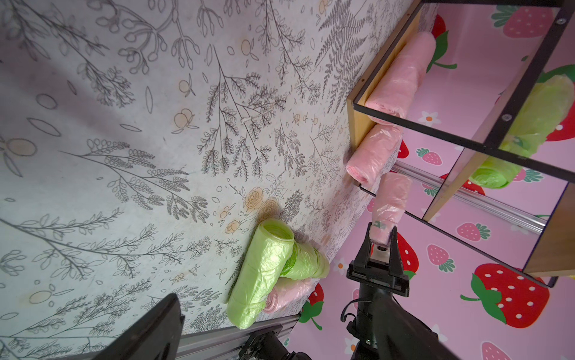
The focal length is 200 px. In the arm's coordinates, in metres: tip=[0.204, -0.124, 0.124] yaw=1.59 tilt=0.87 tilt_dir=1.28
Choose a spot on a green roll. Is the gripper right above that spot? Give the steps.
Green roll: at (268, 254)
Where the gripper would land: (170, 191)
Error right in the picture ≈ 0.062 m
Error up in the picture ≈ -0.114 m
Picture right, in the arm's axes = (cos(yaw), sin(yaw)) = (cos(1.59), sin(1.59)) = (-0.019, 1.000)
Picture up, in the arm's axes = (-sin(yaw), cos(yaw)) = (-1.000, -0.019)
Move = error right × picture right + error up × picture up = 0.062 × (-0.019, 1.000) + (-0.114) × (-1.000, -0.019) = (0.113, 0.064) m
Goal = tip + move = (0.204, -0.124) + (0.113, 0.064) = (0.317, -0.060) m
Length of the move = √(0.113² + 0.064²) = 0.130 m
Lined up (within 0.02 m)? 0.130 ≥ 0.02, so no
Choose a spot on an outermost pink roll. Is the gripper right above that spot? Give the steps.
Outermost pink roll: at (390, 99)
Where the gripper would land: (170, 191)
Error right in the picture ≈ 0.310 m
Error up in the picture ≈ -0.002 m
Picture right, in the arm's axes = (cos(yaw), sin(yaw)) = (cos(1.59), sin(1.59)) = (-0.019, 1.000)
Picture up, in the arm's axes = (-sin(yaw), cos(yaw)) = (-1.000, -0.019)
Move = error right × picture right + error up × picture up = 0.310 × (-0.019, 1.000) + (-0.002) × (-1.000, -0.019) = (-0.004, 0.310) m
Goal = tip + move = (0.204, -0.124) + (-0.004, 0.310) = (0.200, 0.186) m
Length of the move = √((-0.004)² + 0.310²) = 0.310 m
Lined up (within 0.02 m)? 0.310 ≥ 0.02, so no
